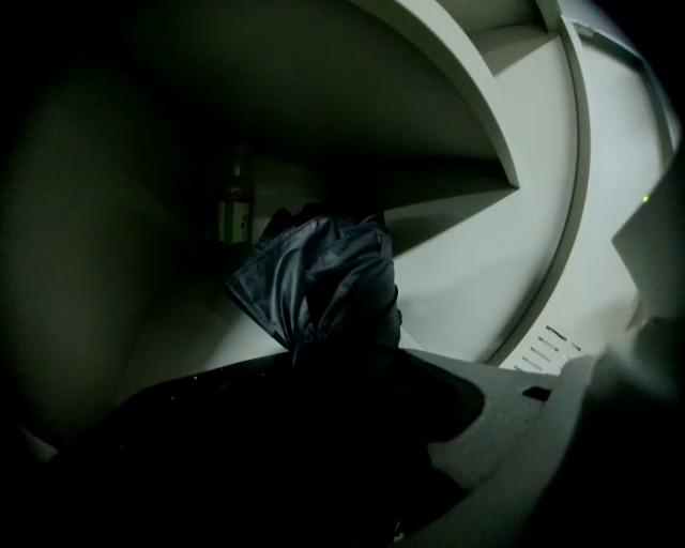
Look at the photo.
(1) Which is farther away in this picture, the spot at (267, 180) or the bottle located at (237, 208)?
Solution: The spot at (267, 180).
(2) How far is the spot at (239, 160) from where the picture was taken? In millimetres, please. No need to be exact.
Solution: 218 mm.
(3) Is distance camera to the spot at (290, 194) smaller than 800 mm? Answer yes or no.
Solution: Yes.
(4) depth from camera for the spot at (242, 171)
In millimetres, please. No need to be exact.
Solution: 234 mm.
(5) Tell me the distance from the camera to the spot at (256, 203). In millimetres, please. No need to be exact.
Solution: 316 mm.
